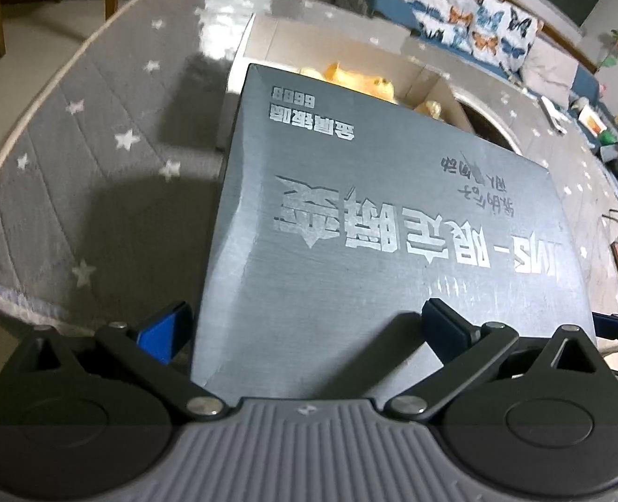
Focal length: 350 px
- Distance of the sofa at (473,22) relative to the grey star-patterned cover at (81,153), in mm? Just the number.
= 2208
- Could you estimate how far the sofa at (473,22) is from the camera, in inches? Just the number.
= 62.7
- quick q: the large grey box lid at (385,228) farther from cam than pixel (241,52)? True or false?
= false
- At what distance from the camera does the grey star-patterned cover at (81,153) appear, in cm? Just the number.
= 25.5
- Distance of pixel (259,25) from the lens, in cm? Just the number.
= 35.1
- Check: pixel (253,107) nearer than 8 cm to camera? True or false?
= false
